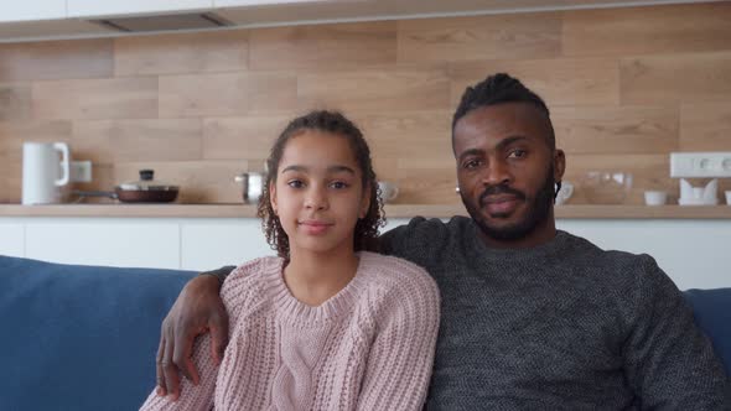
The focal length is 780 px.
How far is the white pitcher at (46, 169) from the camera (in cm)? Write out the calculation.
Endpoints: (46, 142), (46, 204)
True span: about 24.3 cm
Span in pixels = 204 - 142 = 62 px
Depth = focal length * true span / span in pixels = 780 * 24.3 / 62 = 305.7 cm
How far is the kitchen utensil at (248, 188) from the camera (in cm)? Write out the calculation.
Endpoints: (249, 172), (249, 204)
True span: about 11.9 cm
Span in pixels = 204 - 172 = 32 px
Depth = focal length * true span / span in pixels = 780 * 11.9 / 32 = 290.1 cm
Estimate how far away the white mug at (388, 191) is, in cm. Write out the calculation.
Endpoints: (386, 181), (386, 203)
True span: about 7.8 cm
Span in pixels = 203 - 181 = 22 px
Depth = focal length * true span / span in pixels = 780 * 7.8 / 22 = 276.5 cm
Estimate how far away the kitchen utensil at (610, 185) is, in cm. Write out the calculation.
Endpoints: (580, 186), (631, 188)
True span: about 17.9 cm
Span in pixels = sqrt((631 - 580)^2 + (188 - 186)^2) = 51 px
Depth = focal length * true span / span in pixels = 780 * 17.9 / 51 = 273.8 cm
